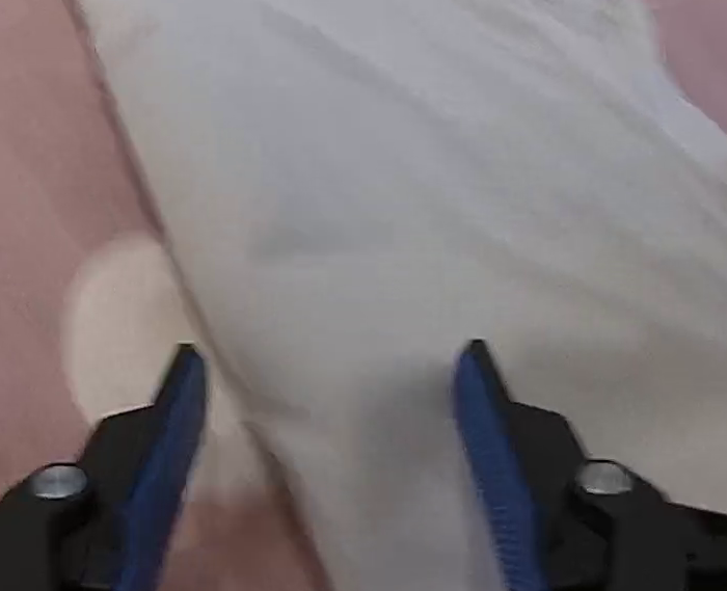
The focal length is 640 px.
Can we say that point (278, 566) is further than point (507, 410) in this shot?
Yes

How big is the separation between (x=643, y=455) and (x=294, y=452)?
3.41 inches

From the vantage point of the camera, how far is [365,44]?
0.643ft

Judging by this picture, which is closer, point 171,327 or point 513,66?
point 171,327

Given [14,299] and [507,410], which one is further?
[14,299]

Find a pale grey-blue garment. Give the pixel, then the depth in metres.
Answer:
[426,165], 0.174 metres

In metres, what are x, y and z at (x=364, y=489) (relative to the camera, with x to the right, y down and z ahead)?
(0.000, 0.040, 0.127)

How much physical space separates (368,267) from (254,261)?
1.05 inches

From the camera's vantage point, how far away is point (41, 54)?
0.175 meters

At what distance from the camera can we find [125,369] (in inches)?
5.33

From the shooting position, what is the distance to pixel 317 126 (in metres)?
0.170

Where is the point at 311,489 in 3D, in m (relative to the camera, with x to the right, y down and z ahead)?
(-0.010, 0.040, 0.126)

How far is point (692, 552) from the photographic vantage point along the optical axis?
0.236ft

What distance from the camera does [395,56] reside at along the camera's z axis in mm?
196

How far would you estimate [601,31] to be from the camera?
239 millimetres

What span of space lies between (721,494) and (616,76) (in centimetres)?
15.9

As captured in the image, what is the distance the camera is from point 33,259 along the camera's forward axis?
0.142 meters

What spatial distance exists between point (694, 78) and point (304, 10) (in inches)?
8.01
